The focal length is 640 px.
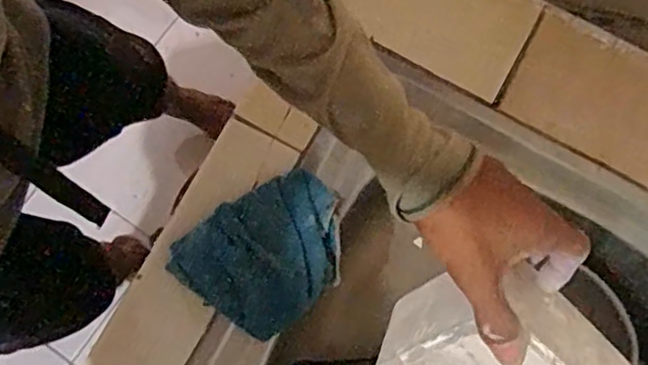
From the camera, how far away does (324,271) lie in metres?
0.547

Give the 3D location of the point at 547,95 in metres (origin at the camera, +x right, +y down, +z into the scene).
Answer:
(0.208, -0.081, 0.592)

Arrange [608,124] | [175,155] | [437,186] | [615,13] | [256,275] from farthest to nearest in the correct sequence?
[175,155] → [615,13] → [608,124] → [256,275] → [437,186]

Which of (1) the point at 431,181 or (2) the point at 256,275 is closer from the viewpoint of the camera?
(1) the point at 431,181

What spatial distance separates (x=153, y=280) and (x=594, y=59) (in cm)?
45.1

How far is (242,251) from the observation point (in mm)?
518

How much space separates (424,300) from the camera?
1.501 feet

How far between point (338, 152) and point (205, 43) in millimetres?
1037

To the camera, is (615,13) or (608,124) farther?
(615,13)

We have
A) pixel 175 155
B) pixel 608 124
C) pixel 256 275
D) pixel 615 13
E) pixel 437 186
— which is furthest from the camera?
pixel 175 155

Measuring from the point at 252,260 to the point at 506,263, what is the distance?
0.220 m

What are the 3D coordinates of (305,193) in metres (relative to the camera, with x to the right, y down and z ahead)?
(-0.016, 0.010, 0.552)

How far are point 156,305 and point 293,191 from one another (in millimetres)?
150

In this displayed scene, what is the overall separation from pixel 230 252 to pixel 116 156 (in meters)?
0.986

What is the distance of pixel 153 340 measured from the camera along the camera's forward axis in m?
0.530

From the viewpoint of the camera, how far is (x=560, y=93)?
0.593 m

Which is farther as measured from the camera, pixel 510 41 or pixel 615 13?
pixel 615 13

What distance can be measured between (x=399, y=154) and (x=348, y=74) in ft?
0.176

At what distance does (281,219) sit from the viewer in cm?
53.3

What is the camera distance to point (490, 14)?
1.991 feet

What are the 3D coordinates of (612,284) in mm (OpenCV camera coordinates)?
(282, 100, 622)

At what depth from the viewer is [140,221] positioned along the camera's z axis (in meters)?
1.436

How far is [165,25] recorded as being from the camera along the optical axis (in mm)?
1508
